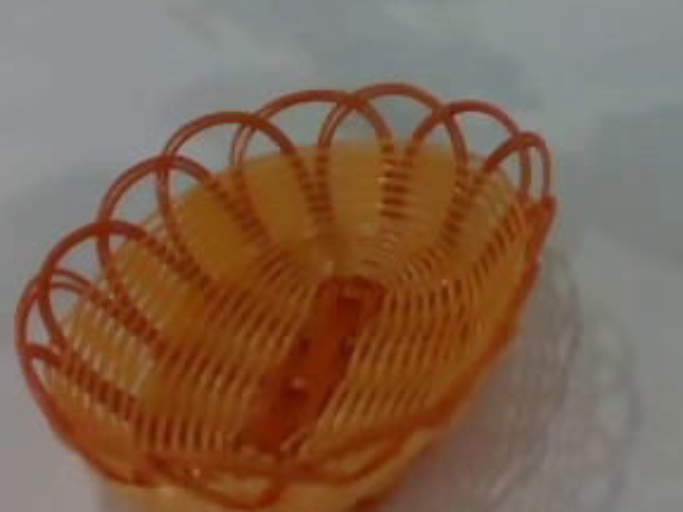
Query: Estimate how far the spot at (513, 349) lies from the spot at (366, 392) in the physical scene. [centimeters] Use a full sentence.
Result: Measured in 3D, the distance from the spot at (366, 392) to the spot at (513, 349) is 4.7 centimeters.
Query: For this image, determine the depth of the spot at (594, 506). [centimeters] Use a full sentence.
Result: Relative to the camera, the spot at (594, 506) sits at a depth of 34.9 centimeters.
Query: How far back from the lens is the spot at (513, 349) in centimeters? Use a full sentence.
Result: The depth of the spot at (513, 349) is 40.3 centimeters.
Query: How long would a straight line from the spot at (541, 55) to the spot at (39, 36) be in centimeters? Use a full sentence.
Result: A straight line from the spot at (541, 55) to the spot at (39, 36) would be 21.4 centimeters long.
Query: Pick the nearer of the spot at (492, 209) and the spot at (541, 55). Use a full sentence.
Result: Comparing the spot at (492, 209) and the spot at (541, 55), the smaller distance from the camera belongs to the spot at (492, 209).
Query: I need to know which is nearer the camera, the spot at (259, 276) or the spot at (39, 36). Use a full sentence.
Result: Of the spot at (259, 276) and the spot at (39, 36), the camera is closer to the spot at (259, 276).
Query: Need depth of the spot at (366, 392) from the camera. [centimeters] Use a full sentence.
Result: From the viewpoint of this photo, the spot at (366, 392) is 38.2 centimeters away.
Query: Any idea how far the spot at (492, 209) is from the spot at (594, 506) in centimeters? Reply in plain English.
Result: Straight-line distance, the spot at (492, 209) to the spot at (594, 506): 9.7 centimeters.
